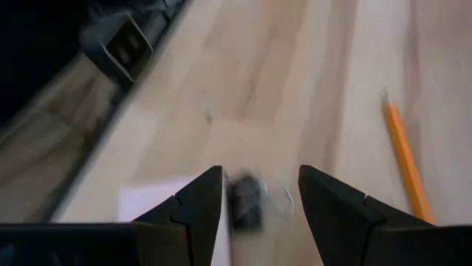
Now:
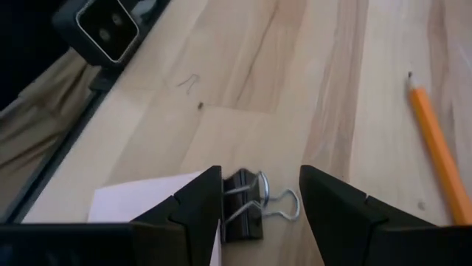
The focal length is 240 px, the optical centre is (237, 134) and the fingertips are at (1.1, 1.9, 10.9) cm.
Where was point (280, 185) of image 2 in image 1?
[278, 186]
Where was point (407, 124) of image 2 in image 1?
[381, 133]
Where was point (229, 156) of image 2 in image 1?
[235, 160]
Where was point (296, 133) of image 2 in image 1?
[291, 141]
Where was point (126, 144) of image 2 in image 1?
[145, 151]
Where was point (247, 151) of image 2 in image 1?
[249, 157]
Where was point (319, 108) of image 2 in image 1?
[310, 119]
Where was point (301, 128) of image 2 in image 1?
[295, 136]
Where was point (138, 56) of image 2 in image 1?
[150, 73]
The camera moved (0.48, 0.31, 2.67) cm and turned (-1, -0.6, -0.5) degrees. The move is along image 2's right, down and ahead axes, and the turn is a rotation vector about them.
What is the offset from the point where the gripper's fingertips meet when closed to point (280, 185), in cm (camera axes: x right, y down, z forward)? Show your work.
Same point in image 1: (278, 186)
Lens distortion: small
Corrected for the turn = (278, 186) rotated by (1, 0.6, 0.5) degrees = (280, 182)
Shift in y = 182 - 185 = -3 px, too small to triangulate
Depth ≈ 12.6 cm
Right of the camera = (x - centre x) * depth / focal length = (280 - 237) * 12.6 / 240 = 2.3 cm
Down from the camera = (y - centre y) * depth / focal length = (185 - 134) * 12.6 / 240 = 2.7 cm
Offset = (right, down, depth) - fingertips = (2.3, 2.7, 12.6) - (1.1, 1.9, 10.9) = (1.2, 0.8, 1.7) cm
Between the fingers? maybe
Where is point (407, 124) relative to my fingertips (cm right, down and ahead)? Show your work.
Same point in image 1: (381, 133)
Lens distortion: small
Corrected for the turn = (381, 133) rotated by (1, 0.6, 0.5) degrees = (384, 130)
Shift in x = 384 - 407 = -23 px
Pixels from centre = 384 - 237 = 147 px
Depth = (focal length * move right - pixels from centre * move ahead) / shift = (240 * 0.48 - 147 * 2.67) / (-23) = (115.2 - 392.49) / (-23) = -277.29 / (-23) = 12.1 cm
Right of the camera = (x - centre x) * depth / focal length = (407 - 237) * 12.1 / 240 = 8.6 cm
Down from the camera = (y - centre y) * depth / focal length = (124 - 134) * 12.1 / 240 = -0.5 cm
Offset = (right, down, depth) - fingertips = (8.6, -0.5, 12.1) - (1.1, 1.9, 10.9) = (7.5, -2.4, 1.2) cm
Between the fingers? no
